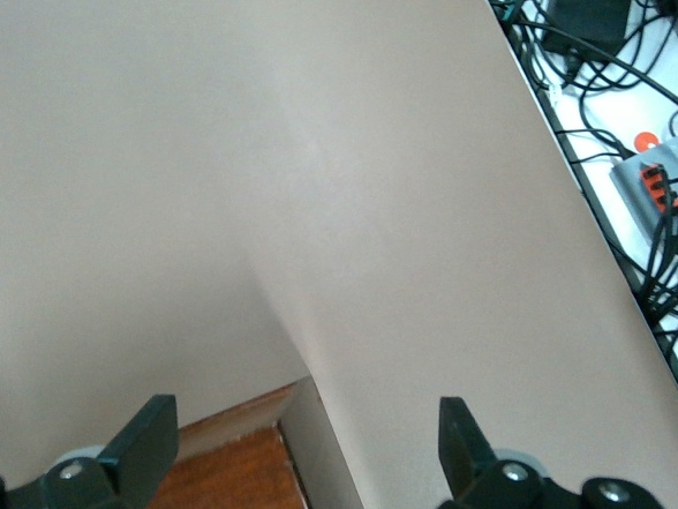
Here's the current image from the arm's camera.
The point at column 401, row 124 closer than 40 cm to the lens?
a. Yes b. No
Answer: b. No
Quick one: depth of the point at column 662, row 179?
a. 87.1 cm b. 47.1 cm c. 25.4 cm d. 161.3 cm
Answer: b. 47.1 cm
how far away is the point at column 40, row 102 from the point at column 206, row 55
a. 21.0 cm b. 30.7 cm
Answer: a. 21.0 cm
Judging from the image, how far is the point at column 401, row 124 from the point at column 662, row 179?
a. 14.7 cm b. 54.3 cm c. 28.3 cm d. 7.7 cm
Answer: c. 28.3 cm
